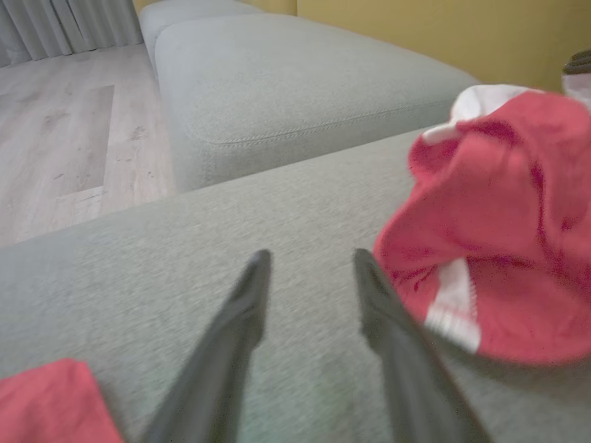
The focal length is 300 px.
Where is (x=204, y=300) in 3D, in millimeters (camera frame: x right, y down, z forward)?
(-45, 39, 149)

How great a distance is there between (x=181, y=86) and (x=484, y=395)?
2.053ft

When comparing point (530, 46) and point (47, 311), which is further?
point (530, 46)

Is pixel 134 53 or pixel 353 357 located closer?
pixel 353 357

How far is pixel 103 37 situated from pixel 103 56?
416 millimetres

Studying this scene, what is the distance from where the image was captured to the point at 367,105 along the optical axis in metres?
0.458

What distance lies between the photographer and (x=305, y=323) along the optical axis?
0.443ft

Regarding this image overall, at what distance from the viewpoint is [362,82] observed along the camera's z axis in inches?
19.43

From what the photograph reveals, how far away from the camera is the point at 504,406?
102 millimetres

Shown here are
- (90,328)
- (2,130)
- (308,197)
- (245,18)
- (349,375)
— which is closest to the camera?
(349,375)

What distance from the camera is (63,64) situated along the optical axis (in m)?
2.333

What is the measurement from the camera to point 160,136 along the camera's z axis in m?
1.221

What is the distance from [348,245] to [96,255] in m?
0.149

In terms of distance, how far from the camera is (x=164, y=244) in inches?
7.22

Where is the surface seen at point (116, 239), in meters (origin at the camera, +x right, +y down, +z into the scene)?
(-0.112, 0.011, 0.191)

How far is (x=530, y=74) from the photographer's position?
0.539m

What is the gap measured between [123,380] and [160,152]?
1.133 meters

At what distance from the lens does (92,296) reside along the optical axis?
0.514 feet

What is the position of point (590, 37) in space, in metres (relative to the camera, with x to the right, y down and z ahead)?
(0.516, -0.326, 0.485)

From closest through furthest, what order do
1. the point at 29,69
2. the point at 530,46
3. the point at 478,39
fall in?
the point at 530,46 < the point at 478,39 < the point at 29,69

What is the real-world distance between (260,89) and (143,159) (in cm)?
78.6

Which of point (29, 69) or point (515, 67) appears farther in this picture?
point (29, 69)

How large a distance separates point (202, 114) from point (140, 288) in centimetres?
35.7
